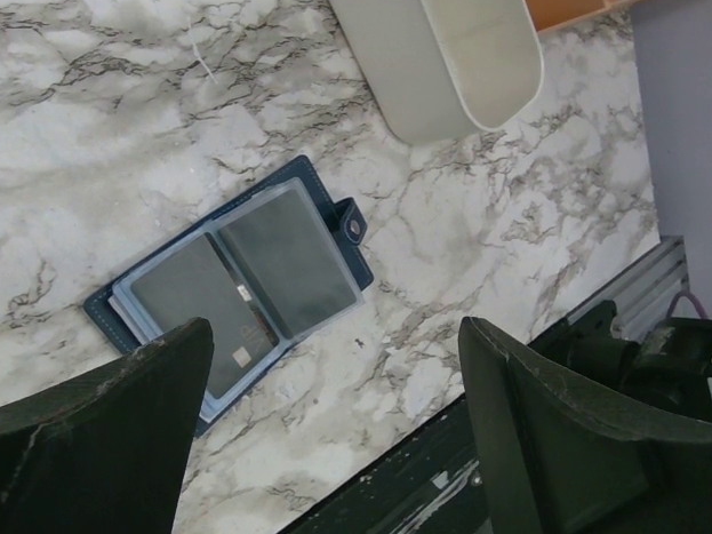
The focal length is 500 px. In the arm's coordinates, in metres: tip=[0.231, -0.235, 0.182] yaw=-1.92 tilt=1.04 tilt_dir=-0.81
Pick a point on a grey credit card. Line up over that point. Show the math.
Grey credit card: pixel (186, 288)
Where the gripper would land: (175, 301)
Error right in the picture ~ 0.006 m
Error up in the picture ~ 0.006 m
Picture right, in the arm's axes = (cos(yaw), sin(yaw)) = (cos(-1.92), sin(-1.92)) = (-0.342, -0.940)
Picture up, in the arm's axes = (-sin(yaw), cos(yaw)) = (0.940, -0.342)
Move = error right * picture right + error up * picture up = 0.006 * (-0.342, -0.940) + 0.006 * (0.940, -0.342) = (0.004, -0.008) m
Goal = tip + move = (0.231, -0.235) + (0.004, -0.008) = (0.235, -0.243) m
Length of the move = sqrt(0.004**2 + (-0.008)**2) = 0.009 m
Lined up already (within 0.02 m)? 0.009 < 0.02, so yes
